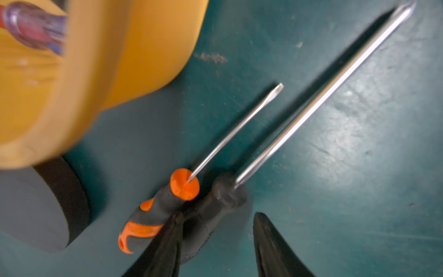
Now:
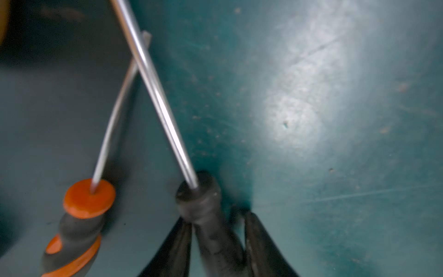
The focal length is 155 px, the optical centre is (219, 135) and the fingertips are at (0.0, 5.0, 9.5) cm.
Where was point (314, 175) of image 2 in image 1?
[391, 206]
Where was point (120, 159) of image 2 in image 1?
[215, 167]
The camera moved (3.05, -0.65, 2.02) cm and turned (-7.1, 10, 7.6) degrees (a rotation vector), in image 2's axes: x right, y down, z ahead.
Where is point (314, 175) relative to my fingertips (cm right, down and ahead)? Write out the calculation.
In image 1: (391, 206)
Lens distortion: small
Corrected for the turn = (391, 206) rotated by (7.1, -10, -7.6) degrees = (341, 158)
Parallax in x = 341 - 314 = 27 px
Pixels from centre = 341 - 219 = 122 px
Depth = (focal length * move right - pixels from centre * move ahead) / parallax = (155 * 3.05 - 122 * 2.02) / 27 = (472.75 - 246.44) / 27 = 226.31 / 27 = 8.4 cm
Right of the camera: about 5.1 cm
Down from the camera: about 2.0 cm
From the fingertips = (right, down, depth) - fingertips = (5.1, 2.0, 8.4) - (0.0, 5.0, 9.5) = (5.1, -3.0, -1.1) cm
Between the fingers? no
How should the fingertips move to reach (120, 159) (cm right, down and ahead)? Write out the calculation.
In image 1: (215, 167)
Lens distortion: small
Corrected for the turn = (215, 167) rotated by (7.1, -10, -7.6) degrees = (191, 150)
Parallax in x = 191 - 120 = 71 px
Pixels from centre = 191 - 219 = -28 px
Depth = (focal length * move right - pixels from centre * move ahead) / parallax = (155 * 3.05 - (-28) * 2.02) / 71 = (472.75 - (-56.56)) / 71 = 529.31 / 71 = 7.5 cm
Right of the camera = (x - centre x) * depth / focal length = (120 - 219) * 7.5 / 155 = -4.8 cm
Down from the camera = (y - centre y) * depth / focal length = (159 - 135) * 7.5 / 155 = 1.2 cm
From the fingertips = (right, down, depth) - fingertips = (-4.8, 1.2, 7.5) - (0.0, 5.0, 9.5) = (-4.8, -3.8, -2.0) cm
Between the fingers? no
